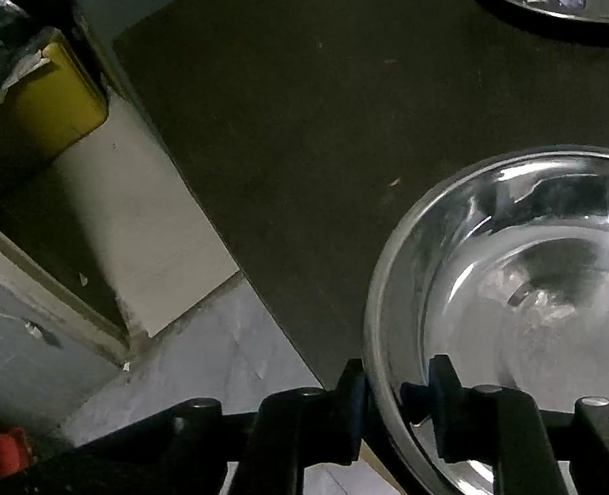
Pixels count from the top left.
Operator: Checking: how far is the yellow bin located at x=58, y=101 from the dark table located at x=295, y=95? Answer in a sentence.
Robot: A straight line from the yellow bin located at x=58, y=101 to the dark table located at x=295, y=95 would be 143 cm long.
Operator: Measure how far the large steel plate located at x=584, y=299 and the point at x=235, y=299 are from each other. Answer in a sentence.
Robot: The estimated distance from the point at x=235, y=299 to the large steel plate located at x=584, y=299 is 98 cm.
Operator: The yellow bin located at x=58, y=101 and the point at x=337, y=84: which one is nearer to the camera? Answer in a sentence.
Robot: In the depth comparison of the yellow bin located at x=58, y=101 and the point at x=337, y=84, the closer one is the point at x=337, y=84.
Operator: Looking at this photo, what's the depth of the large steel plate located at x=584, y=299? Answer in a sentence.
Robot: The camera is separated from the large steel plate located at x=584, y=299 by 17 cm.
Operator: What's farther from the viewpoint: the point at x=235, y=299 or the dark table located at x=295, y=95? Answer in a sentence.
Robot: Seen from the camera, of the point at x=235, y=299 and the dark table located at x=295, y=95 the further one is the point at x=235, y=299.
